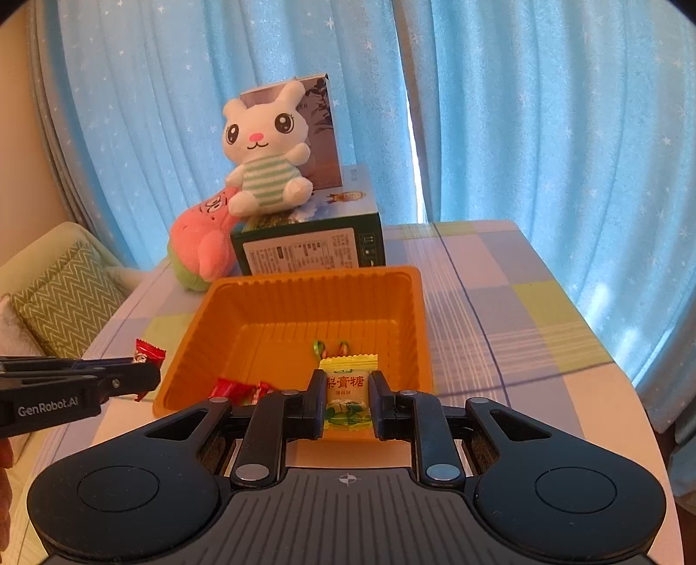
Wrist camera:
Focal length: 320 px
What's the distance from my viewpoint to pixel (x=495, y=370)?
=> 33.3 centimetres
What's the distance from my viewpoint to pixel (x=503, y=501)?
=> 4.5 centimetres
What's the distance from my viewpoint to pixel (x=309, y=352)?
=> 39.0 centimetres
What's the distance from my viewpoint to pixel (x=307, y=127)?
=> 39.8 centimetres
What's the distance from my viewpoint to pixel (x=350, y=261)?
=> 43.3 centimetres
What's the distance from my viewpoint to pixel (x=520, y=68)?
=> 42.6 centimetres
